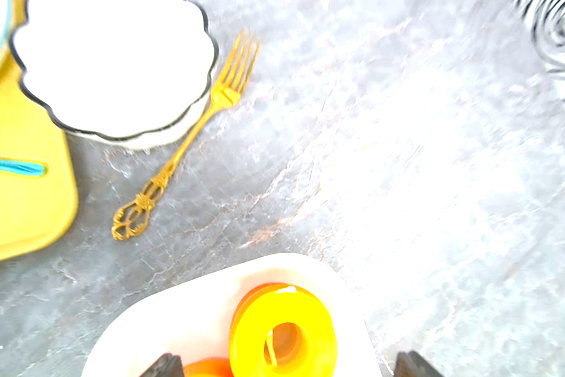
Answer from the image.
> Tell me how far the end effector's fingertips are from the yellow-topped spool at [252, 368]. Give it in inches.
2.5
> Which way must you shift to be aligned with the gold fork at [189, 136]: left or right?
left
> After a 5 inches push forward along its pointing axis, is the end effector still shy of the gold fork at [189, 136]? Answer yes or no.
Yes.
